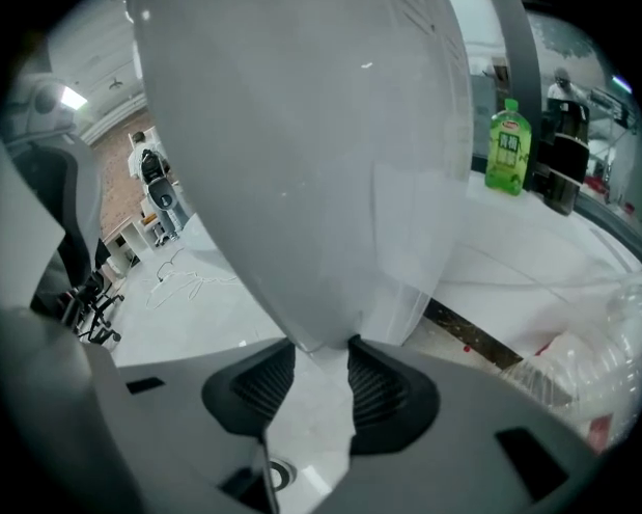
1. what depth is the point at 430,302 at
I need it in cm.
around 37.9 centimeters
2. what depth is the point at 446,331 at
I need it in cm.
around 36.4 centimeters
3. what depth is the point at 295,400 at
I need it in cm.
around 32.6 centimeters
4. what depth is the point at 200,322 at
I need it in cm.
around 60.2 centimeters
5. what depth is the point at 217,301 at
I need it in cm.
around 68.6 centimeters
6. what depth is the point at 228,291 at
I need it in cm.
around 73.0 centimeters
